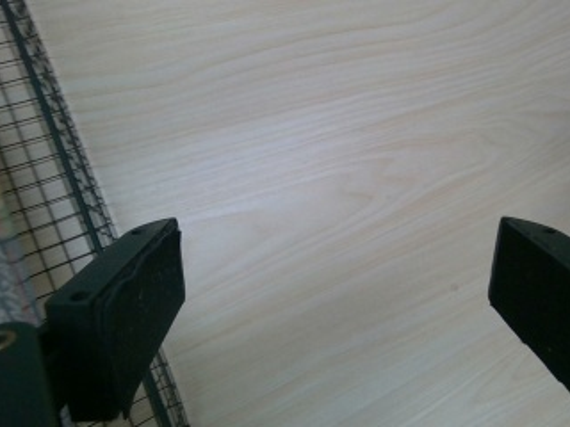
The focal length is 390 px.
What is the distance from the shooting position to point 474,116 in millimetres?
321

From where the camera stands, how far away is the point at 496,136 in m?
0.322

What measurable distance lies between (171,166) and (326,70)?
0.138 m

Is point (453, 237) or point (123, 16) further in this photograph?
point (453, 237)

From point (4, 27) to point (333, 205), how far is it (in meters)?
0.240

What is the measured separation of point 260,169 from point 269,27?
0.112 m

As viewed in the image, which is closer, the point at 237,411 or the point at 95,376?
the point at 95,376

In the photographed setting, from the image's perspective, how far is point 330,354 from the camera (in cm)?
25.6

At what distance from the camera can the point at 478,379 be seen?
278 mm

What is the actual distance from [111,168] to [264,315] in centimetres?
13.5

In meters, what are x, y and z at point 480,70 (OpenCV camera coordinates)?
(0.171, -0.126, 0.331)

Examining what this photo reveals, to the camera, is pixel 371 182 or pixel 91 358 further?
pixel 371 182

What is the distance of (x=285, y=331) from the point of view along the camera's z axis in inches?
9.91

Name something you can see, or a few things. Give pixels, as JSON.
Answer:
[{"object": "basket wall", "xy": [56, 161]}]

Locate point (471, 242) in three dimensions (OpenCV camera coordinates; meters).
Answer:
(0.146, 0.023, 0.297)

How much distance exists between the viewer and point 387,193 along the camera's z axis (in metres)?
0.288

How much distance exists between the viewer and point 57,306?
0.062 metres

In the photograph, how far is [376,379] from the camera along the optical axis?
0.260m
